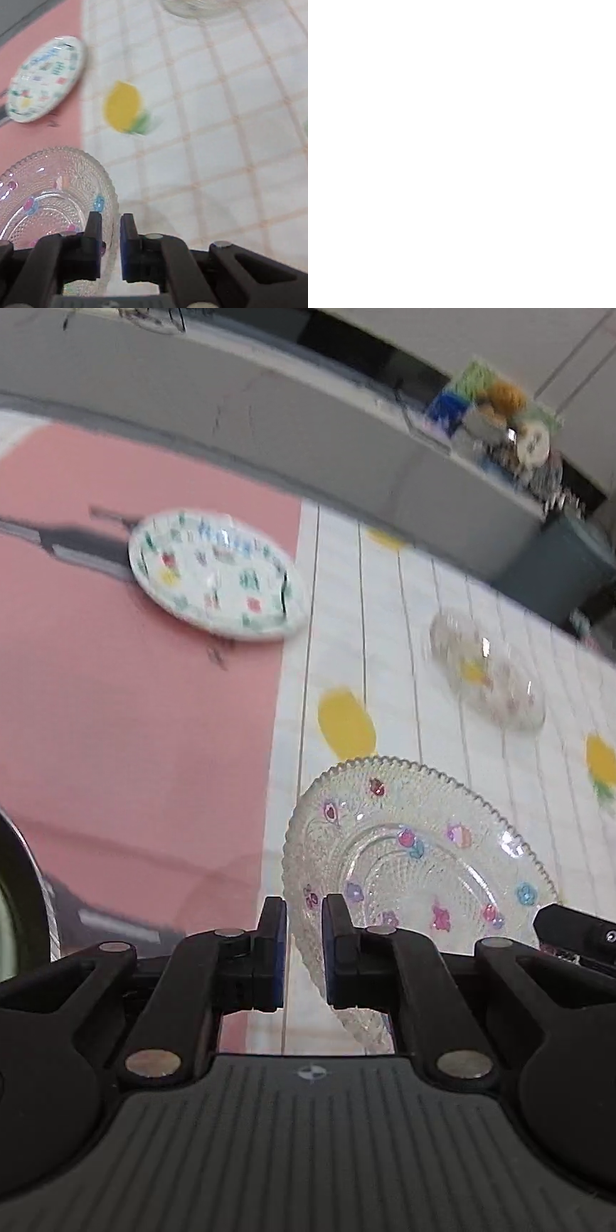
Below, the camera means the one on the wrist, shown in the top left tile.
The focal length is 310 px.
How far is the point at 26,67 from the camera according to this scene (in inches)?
17.70

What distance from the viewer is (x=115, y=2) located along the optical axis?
1.390 ft

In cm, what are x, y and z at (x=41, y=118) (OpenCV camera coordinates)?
(-14.9, -4.7, 39.9)

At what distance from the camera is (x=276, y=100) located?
259 millimetres

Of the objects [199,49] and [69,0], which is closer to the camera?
[199,49]

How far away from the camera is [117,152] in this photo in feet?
1.043

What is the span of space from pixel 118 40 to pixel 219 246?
0.347m

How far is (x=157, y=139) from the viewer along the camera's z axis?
0.302 metres

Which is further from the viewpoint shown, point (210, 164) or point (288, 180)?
point (210, 164)

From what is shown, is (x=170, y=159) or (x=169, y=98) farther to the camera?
(x=169, y=98)

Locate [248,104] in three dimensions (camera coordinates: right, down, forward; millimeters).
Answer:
(86, -43, 270)

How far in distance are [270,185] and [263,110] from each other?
67mm

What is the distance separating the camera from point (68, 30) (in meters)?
0.457

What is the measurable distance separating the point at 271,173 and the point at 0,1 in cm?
161.5

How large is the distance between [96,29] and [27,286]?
0.415 meters

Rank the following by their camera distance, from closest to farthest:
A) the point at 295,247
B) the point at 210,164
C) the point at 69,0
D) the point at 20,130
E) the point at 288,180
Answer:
the point at 295,247 < the point at 288,180 < the point at 210,164 < the point at 20,130 < the point at 69,0

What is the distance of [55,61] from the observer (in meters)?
0.425

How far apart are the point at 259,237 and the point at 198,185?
0.070 m

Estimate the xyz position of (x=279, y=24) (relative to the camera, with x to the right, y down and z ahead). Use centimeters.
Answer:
(13.2, -12.9, 28.2)

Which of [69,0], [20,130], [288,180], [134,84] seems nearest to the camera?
[288,180]

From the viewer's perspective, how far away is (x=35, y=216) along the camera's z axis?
179mm

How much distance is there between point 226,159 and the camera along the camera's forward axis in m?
0.262

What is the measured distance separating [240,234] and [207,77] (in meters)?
0.154
